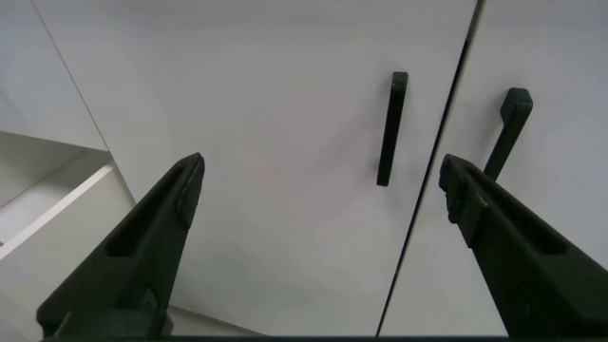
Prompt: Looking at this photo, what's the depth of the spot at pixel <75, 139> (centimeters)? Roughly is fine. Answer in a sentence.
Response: The spot at pixel <75, 139> lies at roughly 42 centimeters from the camera.

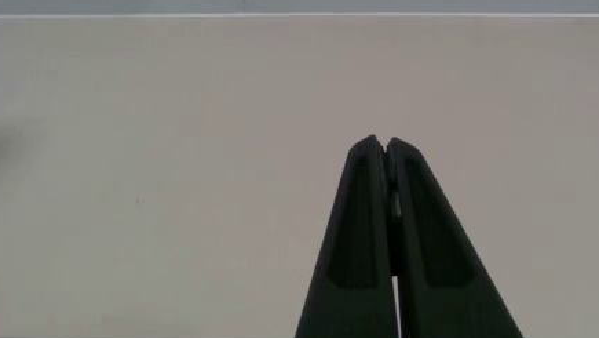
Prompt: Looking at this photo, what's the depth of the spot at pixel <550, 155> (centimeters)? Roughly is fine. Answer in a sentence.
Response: The spot at pixel <550, 155> lies at roughly 43 centimeters from the camera.

